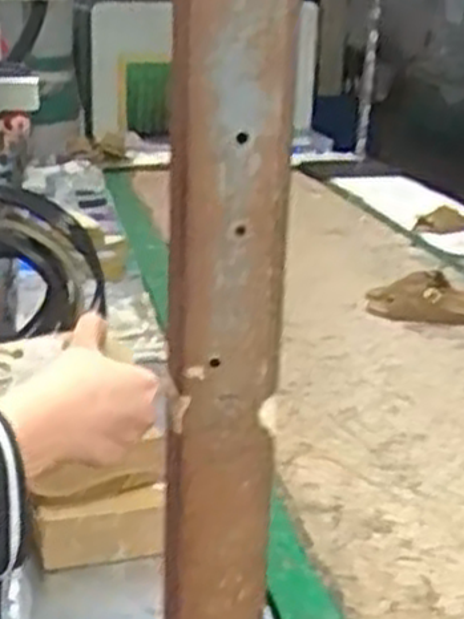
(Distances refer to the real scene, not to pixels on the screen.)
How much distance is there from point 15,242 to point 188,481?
3.564 feet

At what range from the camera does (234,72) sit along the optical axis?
0.876 ft

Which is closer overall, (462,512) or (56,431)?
(56,431)

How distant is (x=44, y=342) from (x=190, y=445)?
43.2 cm

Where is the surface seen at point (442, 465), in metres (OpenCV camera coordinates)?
(0.306, 0.231, 1.504)

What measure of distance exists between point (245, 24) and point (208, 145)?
1.24 inches

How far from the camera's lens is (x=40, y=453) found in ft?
2.092

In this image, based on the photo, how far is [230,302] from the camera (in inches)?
11.09

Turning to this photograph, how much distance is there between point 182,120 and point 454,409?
4.825 feet

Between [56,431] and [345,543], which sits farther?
[345,543]

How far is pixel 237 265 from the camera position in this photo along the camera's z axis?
11.07 inches

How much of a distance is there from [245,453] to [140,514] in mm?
891

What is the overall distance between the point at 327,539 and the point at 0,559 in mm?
741

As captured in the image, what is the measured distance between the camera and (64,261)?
4.429 feet

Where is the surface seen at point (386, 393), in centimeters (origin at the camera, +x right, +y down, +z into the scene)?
(25.9, 14.5, 173.9)

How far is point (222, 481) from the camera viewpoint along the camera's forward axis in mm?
300

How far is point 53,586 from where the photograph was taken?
3.819 ft

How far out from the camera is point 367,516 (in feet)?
4.334

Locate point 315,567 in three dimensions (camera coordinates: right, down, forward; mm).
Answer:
(100, 308, 1193)

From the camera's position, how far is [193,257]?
27.8 cm
